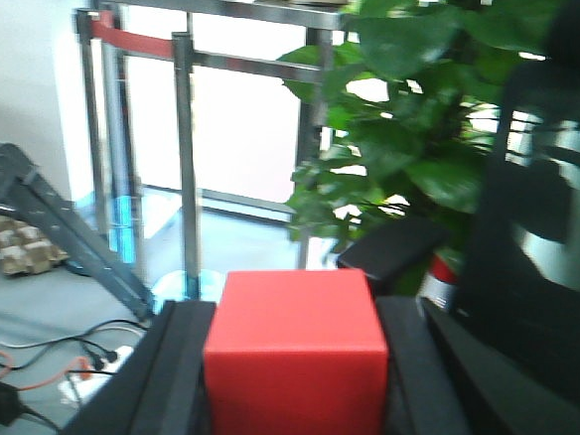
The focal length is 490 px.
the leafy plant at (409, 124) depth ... 97 centimetres
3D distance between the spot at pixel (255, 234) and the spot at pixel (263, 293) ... 199 centimetres
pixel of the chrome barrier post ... (184, 163)
